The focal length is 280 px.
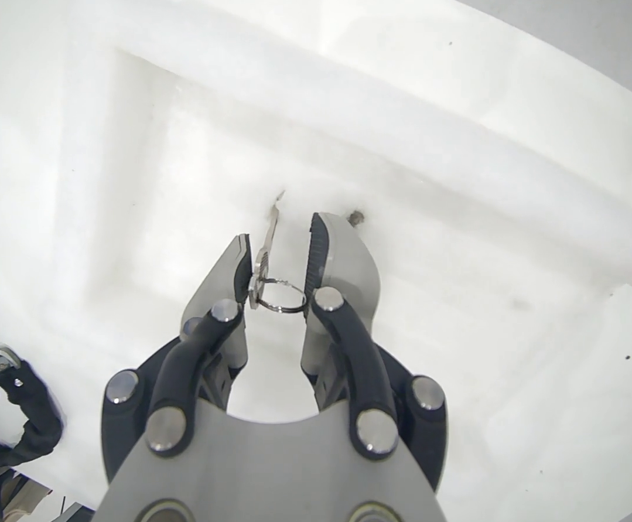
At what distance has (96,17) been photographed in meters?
0.11

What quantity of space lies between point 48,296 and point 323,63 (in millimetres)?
242

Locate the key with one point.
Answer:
[262, 258]

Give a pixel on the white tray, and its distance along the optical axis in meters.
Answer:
[327, 91], 0.117 meters

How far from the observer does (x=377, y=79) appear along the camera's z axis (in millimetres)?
115

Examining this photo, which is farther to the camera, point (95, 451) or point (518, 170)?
point (95, 451)

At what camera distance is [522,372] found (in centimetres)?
17.8

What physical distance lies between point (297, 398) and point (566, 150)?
21.1cm

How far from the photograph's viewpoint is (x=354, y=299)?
0.303 ft

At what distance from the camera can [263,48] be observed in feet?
0.36

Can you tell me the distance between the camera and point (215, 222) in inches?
5.84

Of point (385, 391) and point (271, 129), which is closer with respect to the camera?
point (385, 391)

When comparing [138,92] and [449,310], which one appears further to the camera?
[449,310]

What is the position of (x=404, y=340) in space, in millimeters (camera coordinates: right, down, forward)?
(48, 44, 164)

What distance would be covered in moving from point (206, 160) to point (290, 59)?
6.2cm

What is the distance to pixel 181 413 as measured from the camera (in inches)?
2.30

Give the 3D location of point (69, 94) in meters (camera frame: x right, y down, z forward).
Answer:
(-0.131, -0.088, 0.122)

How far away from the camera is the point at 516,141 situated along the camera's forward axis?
124 millimetres

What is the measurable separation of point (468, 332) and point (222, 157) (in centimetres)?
16.0
